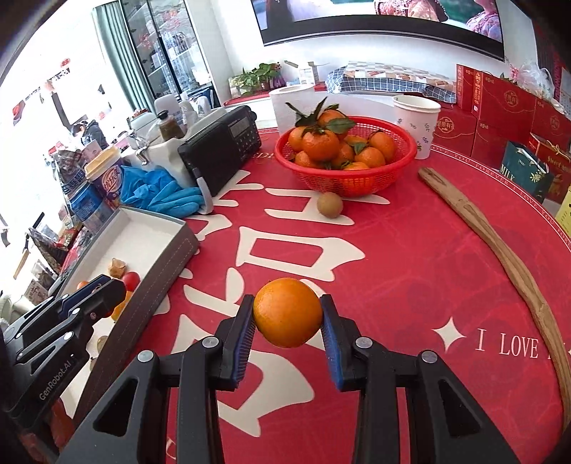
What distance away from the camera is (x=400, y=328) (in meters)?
0.14

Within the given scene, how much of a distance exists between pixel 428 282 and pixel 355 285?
0.208 feet

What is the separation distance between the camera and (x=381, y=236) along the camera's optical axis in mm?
194

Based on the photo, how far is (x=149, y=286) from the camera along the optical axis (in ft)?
0.58

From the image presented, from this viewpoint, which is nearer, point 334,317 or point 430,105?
point 334,317

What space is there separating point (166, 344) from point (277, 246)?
0.14m

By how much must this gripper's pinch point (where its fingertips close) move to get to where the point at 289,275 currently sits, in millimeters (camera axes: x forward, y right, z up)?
(59, 0, 10)

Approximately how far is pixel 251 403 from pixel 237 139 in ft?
1.10

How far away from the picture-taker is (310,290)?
10.5 cm

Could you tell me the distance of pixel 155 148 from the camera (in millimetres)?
249

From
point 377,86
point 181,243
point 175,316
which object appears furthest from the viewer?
point 377,86

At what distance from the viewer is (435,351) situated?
11.7 centimetres

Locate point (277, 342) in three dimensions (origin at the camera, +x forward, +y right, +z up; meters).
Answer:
(0.099, -0.005, -0.047)

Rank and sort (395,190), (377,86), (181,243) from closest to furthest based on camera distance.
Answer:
(181,243) → (395,190) → (377,86)

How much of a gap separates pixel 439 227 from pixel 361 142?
13.0cm

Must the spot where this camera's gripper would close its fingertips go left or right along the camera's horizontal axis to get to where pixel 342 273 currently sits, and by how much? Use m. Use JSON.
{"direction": "right", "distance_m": 0.044}

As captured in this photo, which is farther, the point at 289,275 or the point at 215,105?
the point at 215,105

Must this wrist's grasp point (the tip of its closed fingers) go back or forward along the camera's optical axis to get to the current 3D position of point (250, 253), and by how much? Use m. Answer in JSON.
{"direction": "forward", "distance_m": 0.085}

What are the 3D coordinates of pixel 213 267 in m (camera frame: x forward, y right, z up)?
(0.213, -0.074, -0.023)

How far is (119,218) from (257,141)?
279 mm

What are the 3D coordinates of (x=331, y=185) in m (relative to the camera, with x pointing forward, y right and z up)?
(0.210, 0.043, 0.058)

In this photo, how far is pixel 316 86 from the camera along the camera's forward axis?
1298 millimetres

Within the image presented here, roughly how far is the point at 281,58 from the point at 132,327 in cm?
198.5

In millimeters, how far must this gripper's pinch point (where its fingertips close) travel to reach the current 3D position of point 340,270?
69

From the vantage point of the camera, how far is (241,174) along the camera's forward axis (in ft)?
1.06

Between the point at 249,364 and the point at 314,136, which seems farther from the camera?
the point at 314,136

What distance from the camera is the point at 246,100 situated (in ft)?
4.89
